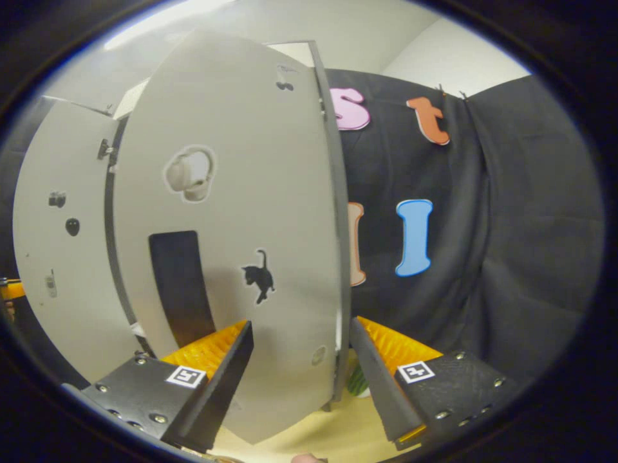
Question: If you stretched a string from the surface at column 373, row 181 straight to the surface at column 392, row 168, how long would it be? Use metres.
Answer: approx 0.100 metres

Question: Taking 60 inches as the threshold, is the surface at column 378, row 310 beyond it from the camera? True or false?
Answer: false

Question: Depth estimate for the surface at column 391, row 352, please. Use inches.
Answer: It's roughly 3.5 inches from the lens.

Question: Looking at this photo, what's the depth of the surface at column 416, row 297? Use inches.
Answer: 28.1 inches or so.

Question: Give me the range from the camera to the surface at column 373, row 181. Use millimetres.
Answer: 660 millimetres or so.

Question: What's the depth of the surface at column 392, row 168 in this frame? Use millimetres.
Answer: Looks like 662 millimetres.

